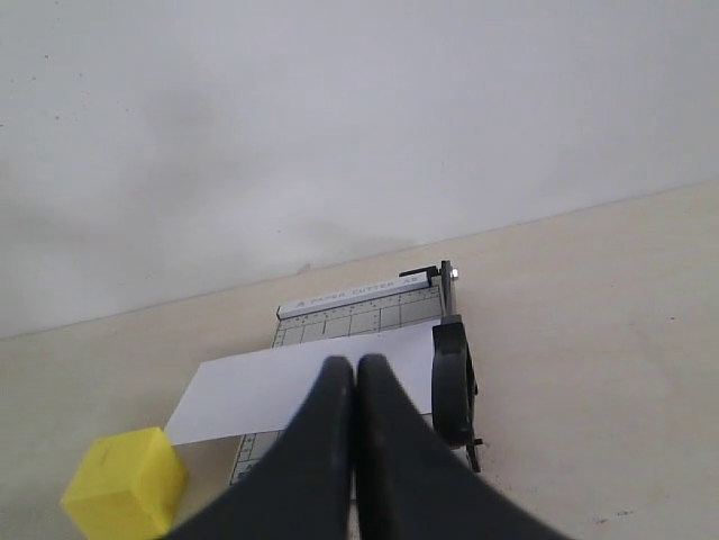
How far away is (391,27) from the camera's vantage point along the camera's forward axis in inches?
23.06

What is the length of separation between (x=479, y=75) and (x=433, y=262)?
0.220 metres

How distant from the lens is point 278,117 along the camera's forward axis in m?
0.647

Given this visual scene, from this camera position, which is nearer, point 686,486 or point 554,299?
point 686,486

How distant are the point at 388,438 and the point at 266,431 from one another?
395 mm

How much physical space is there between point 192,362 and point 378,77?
1.274ft

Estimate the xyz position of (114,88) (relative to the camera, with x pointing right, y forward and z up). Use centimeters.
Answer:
(-28.2, 64.6, 18.3)

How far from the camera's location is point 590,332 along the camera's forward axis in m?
0.489

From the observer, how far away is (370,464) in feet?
0.275

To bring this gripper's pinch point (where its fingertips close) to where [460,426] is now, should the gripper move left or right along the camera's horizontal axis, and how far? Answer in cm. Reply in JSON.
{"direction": "right", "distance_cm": 5.0}

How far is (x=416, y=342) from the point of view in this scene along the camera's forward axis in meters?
0.485

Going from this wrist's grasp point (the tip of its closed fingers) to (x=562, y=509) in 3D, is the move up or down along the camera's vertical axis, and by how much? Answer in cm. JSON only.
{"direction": "down", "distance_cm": 13.7}

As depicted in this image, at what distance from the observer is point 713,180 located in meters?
0.640

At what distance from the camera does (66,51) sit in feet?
2.060

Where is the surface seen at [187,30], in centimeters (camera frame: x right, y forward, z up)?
(-18.5, 60.5, 23.3)

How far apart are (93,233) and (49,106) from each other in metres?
0.173

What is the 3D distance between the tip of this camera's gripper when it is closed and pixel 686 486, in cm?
32.9

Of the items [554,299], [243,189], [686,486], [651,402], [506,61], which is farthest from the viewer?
[243,189]

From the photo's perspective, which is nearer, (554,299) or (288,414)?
(288,414)

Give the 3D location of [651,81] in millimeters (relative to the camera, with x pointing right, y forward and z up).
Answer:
(311, 593, 175)

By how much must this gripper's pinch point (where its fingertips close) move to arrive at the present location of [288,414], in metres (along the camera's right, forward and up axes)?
(-0.057, 0.339, -0.107)

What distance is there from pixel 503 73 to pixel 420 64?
9.0 cm

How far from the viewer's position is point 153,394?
61.4 centimetres

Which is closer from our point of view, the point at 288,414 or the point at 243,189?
the point at 288,414

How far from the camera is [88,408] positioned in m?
0.629

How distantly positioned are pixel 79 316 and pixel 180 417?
41.5cm

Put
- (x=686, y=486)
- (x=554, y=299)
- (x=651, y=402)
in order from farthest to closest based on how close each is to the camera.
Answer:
(x=554, y=299) → (x=651, y=402) → (x=686, y=486)
